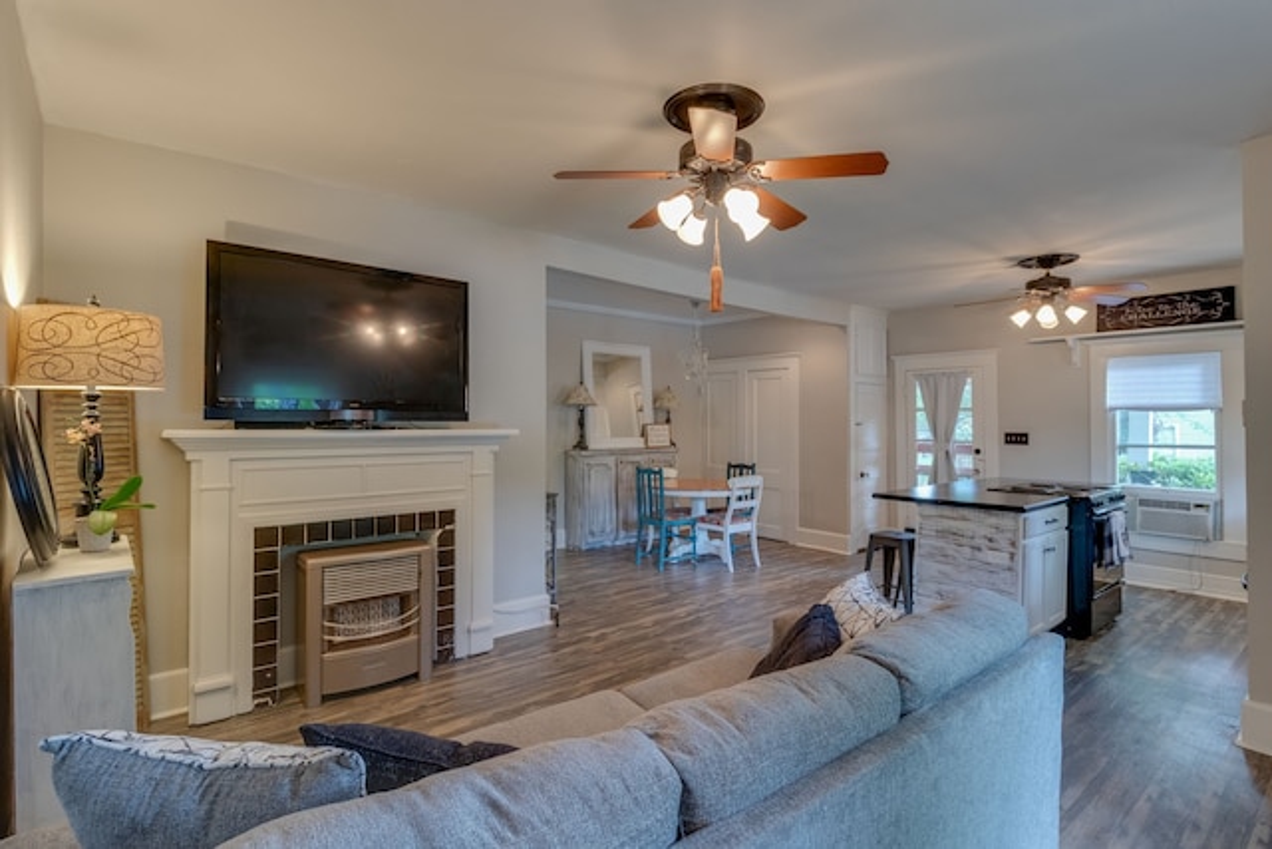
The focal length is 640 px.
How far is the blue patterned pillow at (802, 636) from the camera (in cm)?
177.1
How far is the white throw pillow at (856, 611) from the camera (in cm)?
197.6
